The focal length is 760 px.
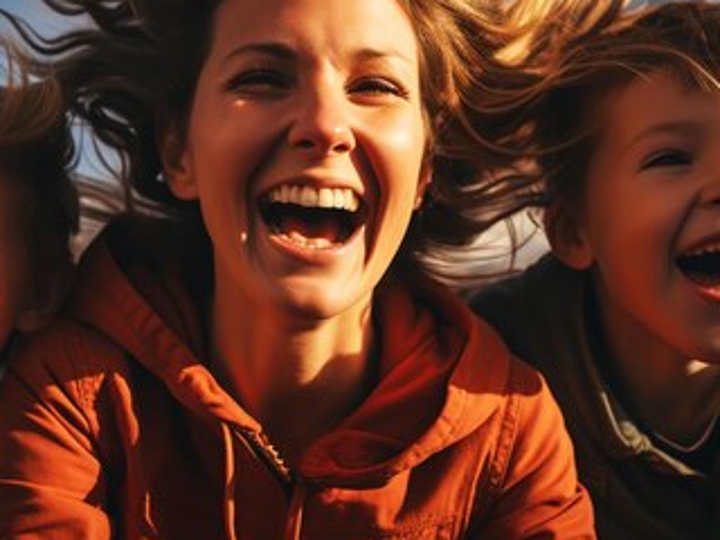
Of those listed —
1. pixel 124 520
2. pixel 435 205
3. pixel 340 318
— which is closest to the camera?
pixel 124 520

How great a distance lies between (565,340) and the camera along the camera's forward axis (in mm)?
1601

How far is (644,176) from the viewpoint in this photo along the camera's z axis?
1.45 meters

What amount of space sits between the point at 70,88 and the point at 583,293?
1.22m

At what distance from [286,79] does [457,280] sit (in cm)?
81

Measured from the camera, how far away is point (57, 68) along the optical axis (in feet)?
5.35

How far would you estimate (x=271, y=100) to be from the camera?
127cm

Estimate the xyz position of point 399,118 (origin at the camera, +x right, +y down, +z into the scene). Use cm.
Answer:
(7, -26, 131)

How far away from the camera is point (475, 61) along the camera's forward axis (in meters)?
1.64

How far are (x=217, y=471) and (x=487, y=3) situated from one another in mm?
1112

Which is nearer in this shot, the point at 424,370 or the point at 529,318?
the point at 424,370

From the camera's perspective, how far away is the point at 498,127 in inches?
67.5

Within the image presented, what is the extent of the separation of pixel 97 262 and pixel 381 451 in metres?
0.65

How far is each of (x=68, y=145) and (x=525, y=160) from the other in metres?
0.99

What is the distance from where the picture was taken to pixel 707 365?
1.62 m

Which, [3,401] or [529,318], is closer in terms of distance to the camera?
[3,401]

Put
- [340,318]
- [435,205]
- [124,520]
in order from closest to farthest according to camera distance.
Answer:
1. [124,520]
2. [340,318]
3. [435,205]

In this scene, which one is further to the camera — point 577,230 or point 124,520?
point 577,230

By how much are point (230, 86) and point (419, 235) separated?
68 cm

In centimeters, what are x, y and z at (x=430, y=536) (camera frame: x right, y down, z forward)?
(11, 44, 127)

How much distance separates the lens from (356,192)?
1288mm

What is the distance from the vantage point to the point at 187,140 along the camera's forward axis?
150 centimetres

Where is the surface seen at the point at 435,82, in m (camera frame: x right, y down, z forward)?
(0.15, -0.38, 1.55)
